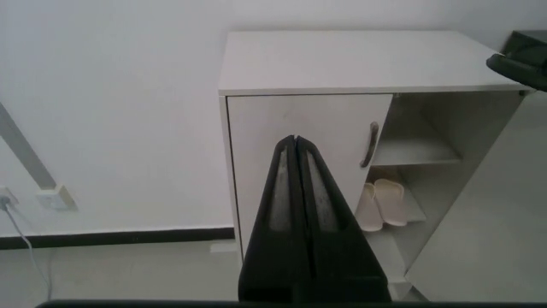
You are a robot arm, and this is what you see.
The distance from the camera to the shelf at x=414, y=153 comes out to 60.8 cm.
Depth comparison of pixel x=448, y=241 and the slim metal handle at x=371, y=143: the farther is pixel x=448, y=241.
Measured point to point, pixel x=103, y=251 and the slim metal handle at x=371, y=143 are 100.8 cm apart.
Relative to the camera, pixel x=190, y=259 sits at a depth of 98.6 cm.
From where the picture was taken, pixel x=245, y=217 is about 53.1 cm away.
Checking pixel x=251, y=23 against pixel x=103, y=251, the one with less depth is pixel x=251, y=23.
